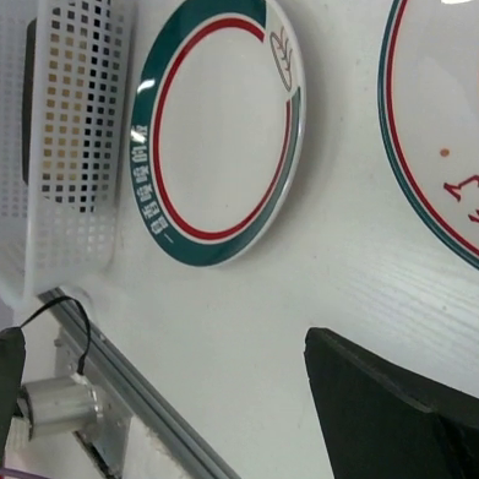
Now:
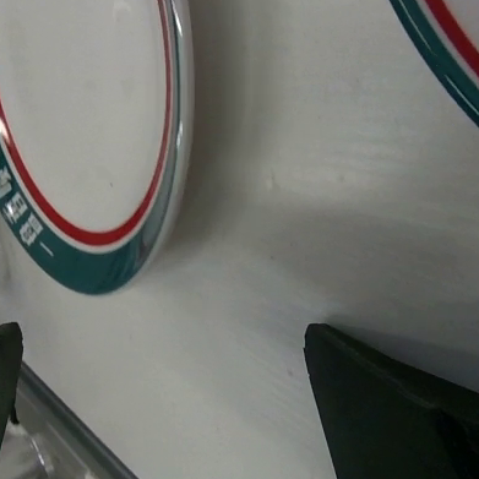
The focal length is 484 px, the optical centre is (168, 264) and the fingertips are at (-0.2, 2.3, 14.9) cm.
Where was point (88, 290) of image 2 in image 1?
[196, 264]
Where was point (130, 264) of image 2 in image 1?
[231, 249]
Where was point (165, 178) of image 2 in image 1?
[268, 205]
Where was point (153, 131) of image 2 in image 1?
[263, 181]
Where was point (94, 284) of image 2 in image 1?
[200, 261]
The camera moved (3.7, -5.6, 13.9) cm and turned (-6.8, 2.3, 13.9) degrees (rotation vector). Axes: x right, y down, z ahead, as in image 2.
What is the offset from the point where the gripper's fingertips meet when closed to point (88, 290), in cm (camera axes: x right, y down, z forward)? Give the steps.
Same point in image 1: (196, 264)
Lens distortion: small
With the camera's turn undone = (196, 264) rotated by (6.8, -2.3, -13.9) degrees = (169, 202)
Shift in y = 202 - 290 = -88 px
Pixels from centre = 202 - 264 = -62 px
Depth = (focal length * move down - pixels from centre * move ahead) / shift = (484 * (-5.6) - (-62) * 13.9) / (-88) = (-2710.4 - (-861.8)) / (-88) = -1848.6 / (-88) = 21.0 cm
Right of the camera = (x - centre x) * depth / focal length = (88 - 168) * 21.0 / 484 = -3.5 cm
Down from the camera = (y - centre y) * depth / focal length = (290 - 264) * 21.0 / 484 = 1.1 cm
From the fingertips = (right, down, depth) - fingertips = (-3.5, 1.1, 21.0) - (-0.2, 2.3, 14.9) = (-3.3, -1.2, 6.1) cm
Would closing now pinch that exact spot? no
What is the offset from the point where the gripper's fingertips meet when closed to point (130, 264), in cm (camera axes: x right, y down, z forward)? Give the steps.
Same point in image 1: (231, 249)
Lens distortion: small
With the camera's turn undone = (231, 249) rotated by (6.8, -2.3, -13.9) degrees = (200, 179)
Shift in y = 179 - 264 = -85 px
Pixels from centre = 179 - 264 = -85 px
Depth = (focal length * move down - pixels from centre * move ahead) / shift = (484 * (-5.6) - (-85) * 13.9) / (-85) = (-2710.4 - (-1181.5)) / (-85) = -1528.9 / (-85) = 18.0 cm
Right of the camera = (x - centre x) * depth / focal length = (130 - 168) * 18.0 / 484 = -1.4 cm
Down from the camera = (y - centre y) * depth / focal length = (264 - 264) * 18.0 / 484 = 0.0 cm
From the fingertips = (right, down, depth) - fingertips = (-1.4, 0.0, 18.0) - (-0.2, 2.3, 14.9) = (-1.2, -2.3, 3.1) cm
Would closing now pinch that exact spot? no
